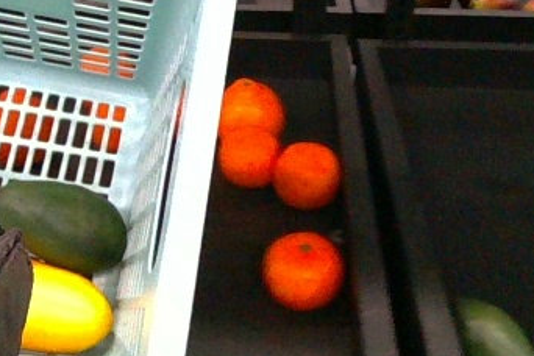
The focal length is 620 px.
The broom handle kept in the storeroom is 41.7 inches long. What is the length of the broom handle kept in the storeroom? 41.7 inches.
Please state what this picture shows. The picture shows a light blue basket holding a dark green item and a yellow item, beside dark bins containing orange fruits and a green item.
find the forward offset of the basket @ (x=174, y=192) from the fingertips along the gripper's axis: 17.3 centimetres forward.
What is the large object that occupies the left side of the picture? It is a light blue plastic basket with slotted openings.
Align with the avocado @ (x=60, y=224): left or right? left
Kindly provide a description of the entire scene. A light blue plastic basket on the left contains a dark green item and a bright yellow item. To its right, four round orange fruits rest in a dark bin. A neighbouring dark bin is mostly empty, with a green item partly visible at the lower right.
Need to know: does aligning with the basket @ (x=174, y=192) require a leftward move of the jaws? Yes
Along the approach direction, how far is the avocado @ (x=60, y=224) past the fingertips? That'd be 24.5 centimetres.
